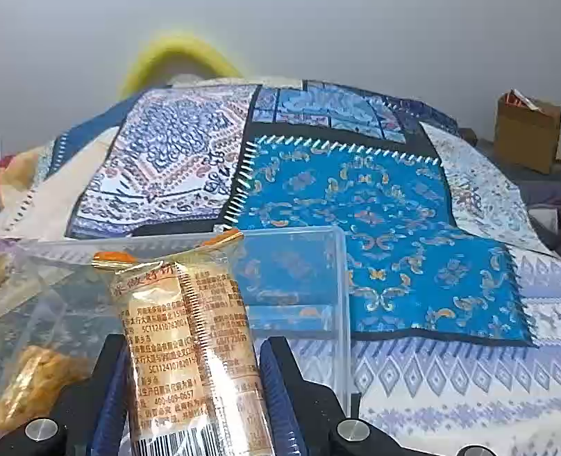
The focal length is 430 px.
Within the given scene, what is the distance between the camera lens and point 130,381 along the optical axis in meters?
0.098

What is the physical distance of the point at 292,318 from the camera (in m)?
0.304

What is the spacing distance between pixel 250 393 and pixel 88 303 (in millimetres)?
286

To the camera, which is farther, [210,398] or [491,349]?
[491,349]

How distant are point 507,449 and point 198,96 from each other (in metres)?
0.519

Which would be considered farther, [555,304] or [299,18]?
[299,18]

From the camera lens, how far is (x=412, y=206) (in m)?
0.417

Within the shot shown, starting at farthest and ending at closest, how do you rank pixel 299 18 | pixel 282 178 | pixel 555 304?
pixel 299 18 > pixel 282 178 > pixel 555 304

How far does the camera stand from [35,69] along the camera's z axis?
1230 millimetres

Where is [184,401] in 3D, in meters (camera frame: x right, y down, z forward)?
(-0.022, 0.041, 0.095)

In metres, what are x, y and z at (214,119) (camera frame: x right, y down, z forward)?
(-0.075, -0.129, 0.495)

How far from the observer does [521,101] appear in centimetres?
104.9

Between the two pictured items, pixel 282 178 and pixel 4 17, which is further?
pixel 4 17

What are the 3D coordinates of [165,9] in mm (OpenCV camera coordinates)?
(-317, -664, 1145)

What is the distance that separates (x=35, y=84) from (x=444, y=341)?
4.908ft

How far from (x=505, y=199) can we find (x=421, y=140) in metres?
0.126

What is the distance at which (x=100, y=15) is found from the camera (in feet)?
3.736

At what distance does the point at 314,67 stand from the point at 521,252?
105.9cm

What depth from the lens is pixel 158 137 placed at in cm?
48.0

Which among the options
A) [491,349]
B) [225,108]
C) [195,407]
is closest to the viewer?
[195,407]

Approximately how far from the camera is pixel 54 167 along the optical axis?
0.627 m

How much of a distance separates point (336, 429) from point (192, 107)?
1.626 feet

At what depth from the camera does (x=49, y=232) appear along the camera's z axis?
1.308 feet
